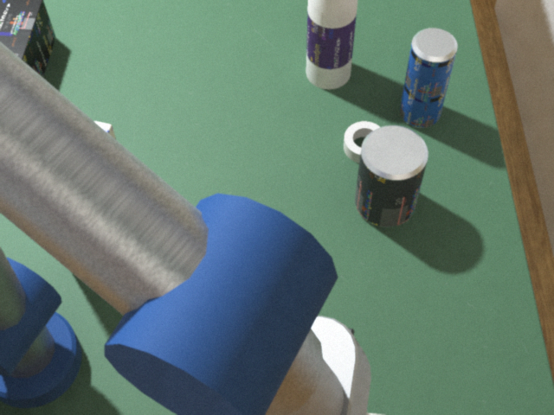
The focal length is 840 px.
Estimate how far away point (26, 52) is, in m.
1.06
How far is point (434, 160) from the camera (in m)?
1.05
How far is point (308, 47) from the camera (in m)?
1.07
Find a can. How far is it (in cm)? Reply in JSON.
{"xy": [389, 175], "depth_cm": 91.0}
